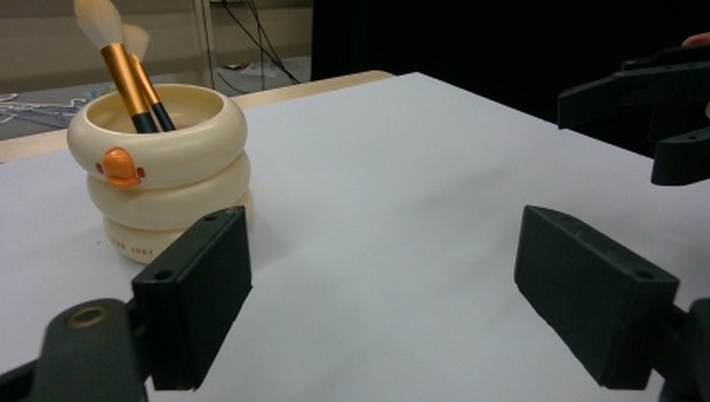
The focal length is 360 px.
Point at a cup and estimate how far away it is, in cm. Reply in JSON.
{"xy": [168, 176], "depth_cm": 20.2}
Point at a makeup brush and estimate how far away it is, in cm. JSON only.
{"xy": [99, 17], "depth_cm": 22.3}
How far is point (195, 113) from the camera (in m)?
0.268
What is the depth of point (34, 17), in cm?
117.8
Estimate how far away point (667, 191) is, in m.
0.405
